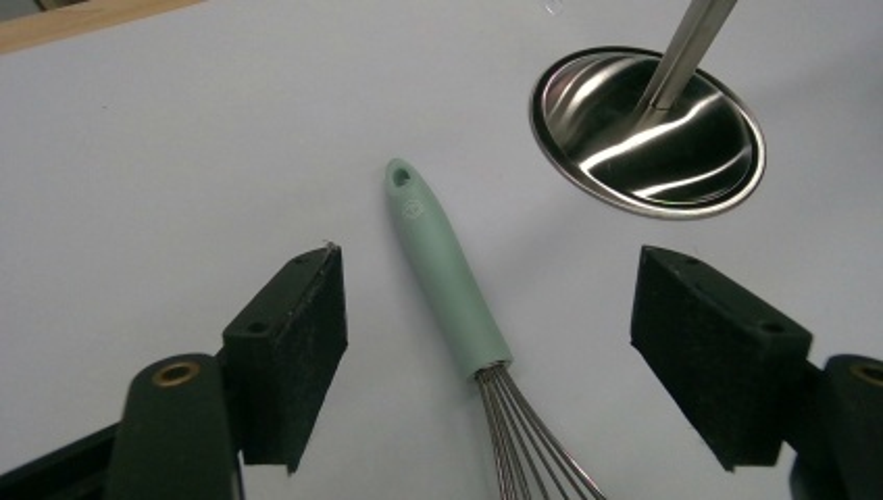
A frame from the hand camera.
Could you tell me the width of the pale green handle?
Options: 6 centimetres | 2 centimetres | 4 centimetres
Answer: 2 centimetres
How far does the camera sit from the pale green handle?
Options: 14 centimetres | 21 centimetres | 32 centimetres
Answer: 21 centimetres
